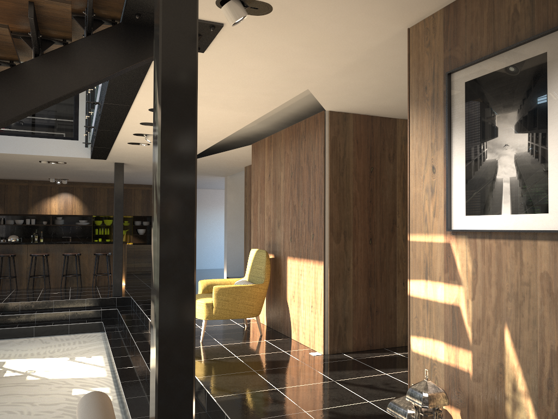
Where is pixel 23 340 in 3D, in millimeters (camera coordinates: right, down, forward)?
(-4341, 2116, 8217)

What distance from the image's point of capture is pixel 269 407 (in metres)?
3.74

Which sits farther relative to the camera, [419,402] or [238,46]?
[238,46]

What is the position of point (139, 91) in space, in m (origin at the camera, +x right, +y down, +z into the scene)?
(-1.35, -1.20, 4.65)

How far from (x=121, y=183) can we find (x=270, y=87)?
6.15m

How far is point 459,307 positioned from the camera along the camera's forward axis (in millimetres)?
2705

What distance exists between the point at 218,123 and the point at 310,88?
1.88m

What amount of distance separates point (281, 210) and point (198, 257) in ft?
33.7

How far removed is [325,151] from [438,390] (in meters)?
3.32

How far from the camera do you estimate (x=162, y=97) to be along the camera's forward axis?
2191 mm

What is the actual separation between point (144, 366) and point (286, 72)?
3.77 metres

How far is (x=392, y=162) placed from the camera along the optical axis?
569 cm

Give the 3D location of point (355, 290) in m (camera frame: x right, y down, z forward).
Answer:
(0.86, 0.84, 5.45)

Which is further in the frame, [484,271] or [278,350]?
[278,350]

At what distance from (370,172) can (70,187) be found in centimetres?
1093

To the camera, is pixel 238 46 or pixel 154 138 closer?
pixel 154 138

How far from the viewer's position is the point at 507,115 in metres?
2.39

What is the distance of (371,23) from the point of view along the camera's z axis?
3.08 metres

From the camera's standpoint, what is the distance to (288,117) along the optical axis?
7.07 meters

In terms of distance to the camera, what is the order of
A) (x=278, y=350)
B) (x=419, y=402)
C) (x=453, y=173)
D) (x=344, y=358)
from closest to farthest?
(x=419, y=402)
(x=453, y=173)
(x=344, y=358)
(x=278, y=350)

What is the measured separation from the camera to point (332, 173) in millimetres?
5373

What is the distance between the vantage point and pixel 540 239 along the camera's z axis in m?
2.24

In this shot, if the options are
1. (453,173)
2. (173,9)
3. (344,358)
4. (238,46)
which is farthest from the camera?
(344,358)
